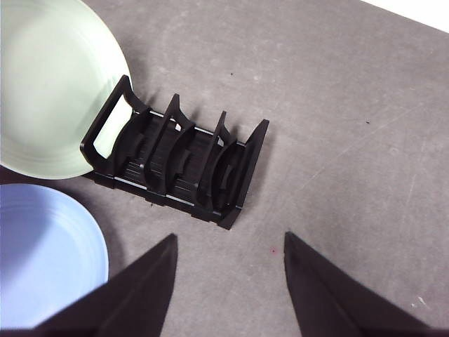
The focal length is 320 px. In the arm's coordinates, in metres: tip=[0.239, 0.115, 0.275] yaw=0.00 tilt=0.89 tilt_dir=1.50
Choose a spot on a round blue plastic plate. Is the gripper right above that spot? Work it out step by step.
Round blue plastic plate: pixel (53, 253)
Spot straight below the gripper: (206, 311)
Error right in the image ≈ -0.164 m
Error up in the image ≈ 0.050 m
Image right, in the arm's axes = (cos(yaw), sin(yaw)) = (cos(0.00), sin(0.00)) = (1.000, 0.000)
Image up, in the arm's axes = (-sin(yaw), cos(yaw)) = (0.000, 1.000)
Move = error right × image right + error up × image up = -0.164 × (1.000, 0.000) + 0.050 × (0.000, 1.000) = (-0.164, 0.050) m
Target = tip + move = (0.239, 0.115) + (-0.164, 0.050) = (0.075, 0.165) m
Distance to move = √((-0.164)² + 0.050²) = 0.171 m
Lined up (within 0.02 m)? 0.171 ≥ 0.02, so no
